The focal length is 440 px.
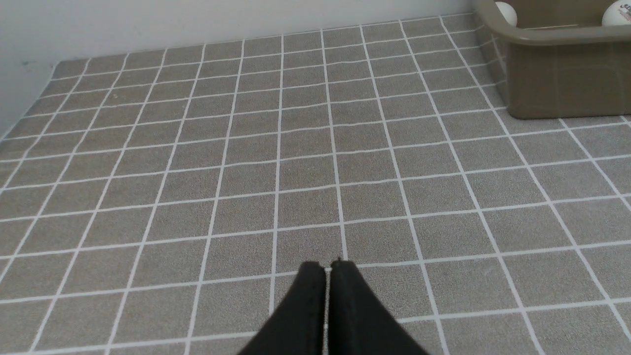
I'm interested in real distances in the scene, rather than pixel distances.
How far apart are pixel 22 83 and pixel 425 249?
0.494 metres

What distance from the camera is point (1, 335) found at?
0.890 ft

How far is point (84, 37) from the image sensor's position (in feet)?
1.760

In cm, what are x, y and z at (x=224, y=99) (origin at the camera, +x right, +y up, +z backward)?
(-9.1, 7.8, -45.0)

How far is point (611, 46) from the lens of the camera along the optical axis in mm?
310

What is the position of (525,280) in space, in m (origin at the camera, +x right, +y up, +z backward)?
(0.124, -0.061, -0.264)

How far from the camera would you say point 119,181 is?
1.215 ft

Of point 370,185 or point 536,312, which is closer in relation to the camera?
point 536,312

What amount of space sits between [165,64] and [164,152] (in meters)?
0.170

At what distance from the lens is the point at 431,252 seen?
286 millimetres

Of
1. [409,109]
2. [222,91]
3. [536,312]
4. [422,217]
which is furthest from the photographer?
[222,91]

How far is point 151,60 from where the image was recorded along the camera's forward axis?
529mm

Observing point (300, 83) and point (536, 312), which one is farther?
point (300, 83)

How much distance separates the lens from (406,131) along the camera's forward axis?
383mm

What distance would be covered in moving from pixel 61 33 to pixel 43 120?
0.139m

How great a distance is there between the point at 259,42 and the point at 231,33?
0.038 metres

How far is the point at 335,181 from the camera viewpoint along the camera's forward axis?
0.345 meters

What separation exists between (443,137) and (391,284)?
154mm

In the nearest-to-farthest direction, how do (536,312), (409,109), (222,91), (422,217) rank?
(536,312) < (422,217) < (409,109) < (222,91)

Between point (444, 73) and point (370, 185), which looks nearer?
point (370, 185)

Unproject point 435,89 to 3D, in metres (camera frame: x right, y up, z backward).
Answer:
(0.114, 0.084, -0.427)

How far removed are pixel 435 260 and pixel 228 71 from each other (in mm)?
321

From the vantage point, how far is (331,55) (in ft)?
1.638
